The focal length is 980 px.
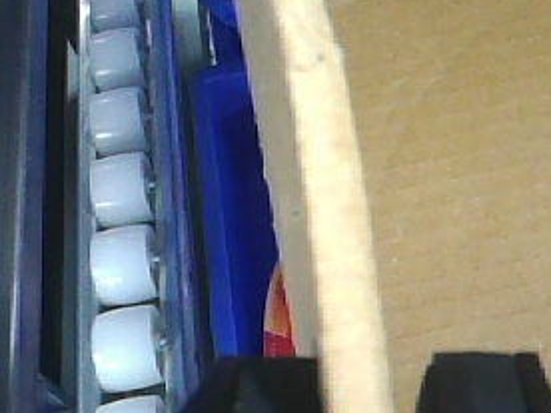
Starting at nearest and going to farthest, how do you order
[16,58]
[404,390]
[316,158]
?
1. [316,158]
2. [404,390]
3. [16,58]

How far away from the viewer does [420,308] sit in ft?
1.029

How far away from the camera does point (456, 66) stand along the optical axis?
1.067 feet

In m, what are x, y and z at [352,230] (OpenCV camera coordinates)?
(0.007, 0.002, 0.095)

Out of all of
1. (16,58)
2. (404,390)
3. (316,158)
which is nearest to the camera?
(316,158)

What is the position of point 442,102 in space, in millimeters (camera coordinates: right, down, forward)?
(56, -35, 326)

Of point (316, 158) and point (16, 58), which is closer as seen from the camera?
point (316, 158)

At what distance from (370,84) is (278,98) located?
0.237 meters

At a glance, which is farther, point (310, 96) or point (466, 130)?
point (466, 130)

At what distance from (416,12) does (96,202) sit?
16.5cm

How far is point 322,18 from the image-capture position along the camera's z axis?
0.339 ft

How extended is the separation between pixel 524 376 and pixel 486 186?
21.4 centimetres

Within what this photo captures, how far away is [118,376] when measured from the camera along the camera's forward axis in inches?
15.96

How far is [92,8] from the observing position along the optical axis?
49.1 cm

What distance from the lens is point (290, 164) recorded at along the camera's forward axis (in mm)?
110

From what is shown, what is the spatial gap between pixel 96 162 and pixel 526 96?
8.01 inches

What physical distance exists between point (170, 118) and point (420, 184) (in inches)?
7.69

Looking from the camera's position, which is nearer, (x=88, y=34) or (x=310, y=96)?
(x=310, y=96)

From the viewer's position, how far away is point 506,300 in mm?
294

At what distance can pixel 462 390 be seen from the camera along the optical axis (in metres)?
0.099

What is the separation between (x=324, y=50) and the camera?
0.101 m

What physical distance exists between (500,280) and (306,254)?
0.207 meters

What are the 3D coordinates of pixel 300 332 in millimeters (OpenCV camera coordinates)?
(3, 16, 125)
